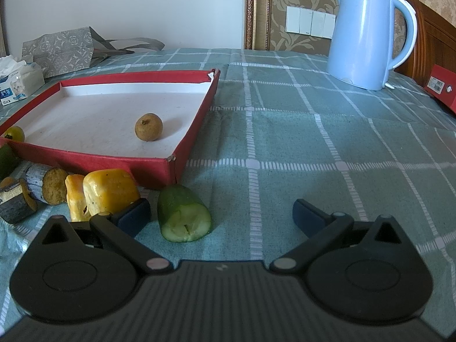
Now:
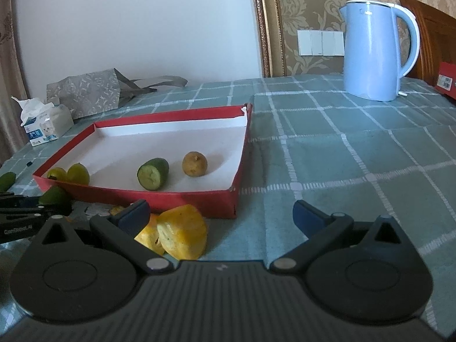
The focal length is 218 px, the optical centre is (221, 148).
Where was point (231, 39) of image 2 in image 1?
[216, 8]
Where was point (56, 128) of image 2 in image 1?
[26, 87]
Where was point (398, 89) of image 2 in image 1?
[385, 81]
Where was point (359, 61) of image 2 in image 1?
[347, 44]
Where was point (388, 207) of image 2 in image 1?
[357, 203]
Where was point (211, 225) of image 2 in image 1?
[149, 196]
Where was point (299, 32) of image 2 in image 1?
[288, 8]
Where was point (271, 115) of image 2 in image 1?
[241, 85]
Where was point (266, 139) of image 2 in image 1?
[230, 108]
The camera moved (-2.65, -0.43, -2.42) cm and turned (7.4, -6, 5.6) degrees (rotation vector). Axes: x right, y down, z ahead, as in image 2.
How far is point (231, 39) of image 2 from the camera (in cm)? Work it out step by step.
In image 1: (216, 8)
Lens distortion: too large to triangulate
Depth by eye ≈ 72.9 cm
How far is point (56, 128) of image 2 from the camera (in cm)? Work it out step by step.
In image 1: (26, 87)
Lens distortion: too large to triangulate
Depth by eye ≈ 44.9 cm
